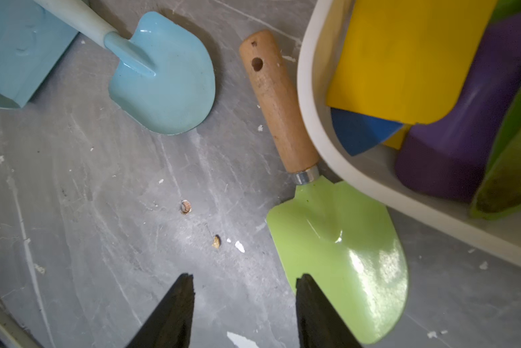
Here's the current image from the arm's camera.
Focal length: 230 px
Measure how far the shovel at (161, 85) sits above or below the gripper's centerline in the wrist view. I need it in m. up by 0.055m
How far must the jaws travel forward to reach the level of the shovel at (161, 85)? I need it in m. 0.124m
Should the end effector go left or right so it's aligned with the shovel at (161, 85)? left
